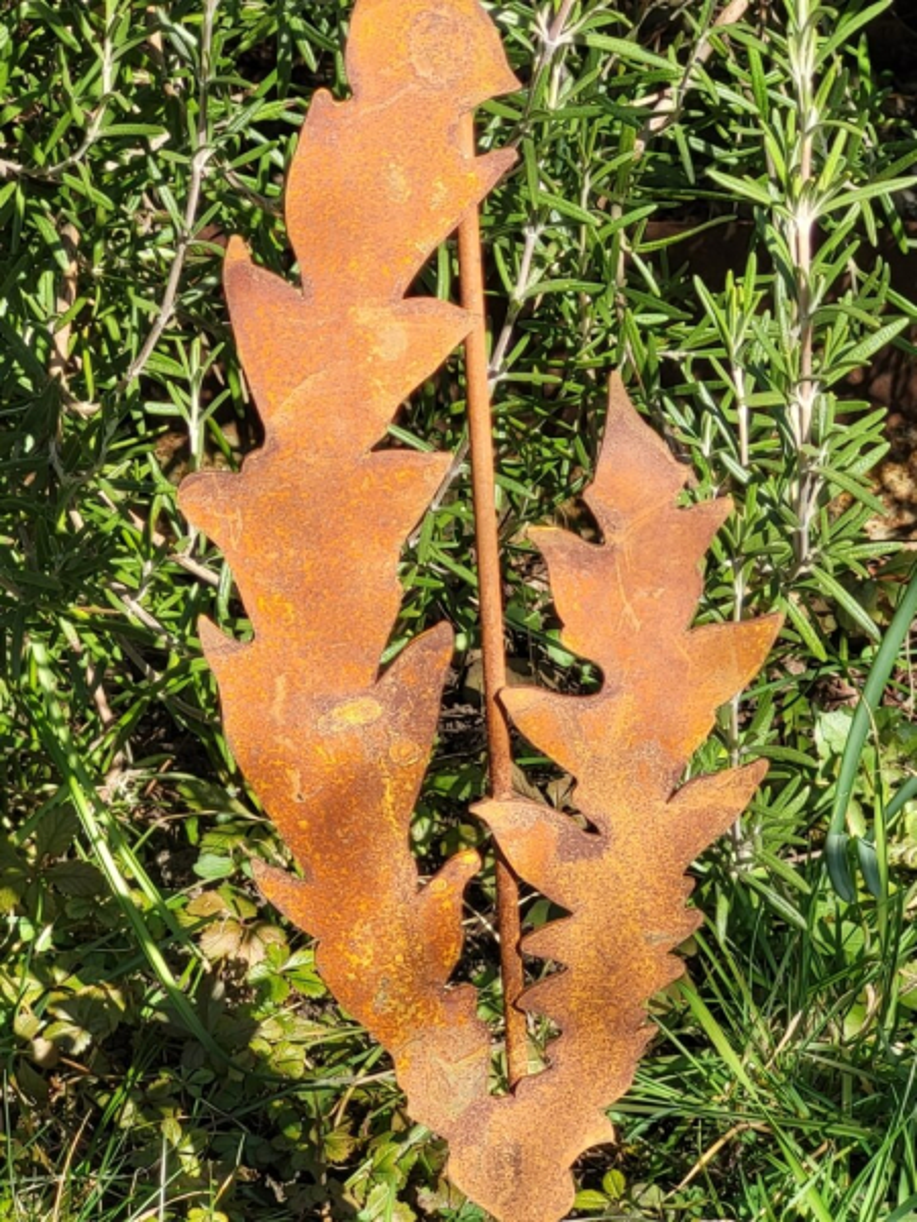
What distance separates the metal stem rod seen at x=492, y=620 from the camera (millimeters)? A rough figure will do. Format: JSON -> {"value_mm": 867}
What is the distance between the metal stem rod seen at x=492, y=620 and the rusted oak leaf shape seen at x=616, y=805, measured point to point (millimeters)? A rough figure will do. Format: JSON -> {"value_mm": 82}
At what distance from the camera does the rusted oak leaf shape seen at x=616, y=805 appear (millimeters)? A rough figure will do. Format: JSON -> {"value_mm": 873}
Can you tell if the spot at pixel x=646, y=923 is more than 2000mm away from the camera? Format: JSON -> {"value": false}
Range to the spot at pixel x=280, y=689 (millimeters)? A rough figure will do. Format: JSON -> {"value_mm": 849}
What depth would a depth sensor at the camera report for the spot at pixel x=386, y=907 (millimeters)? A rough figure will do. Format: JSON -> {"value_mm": 872}
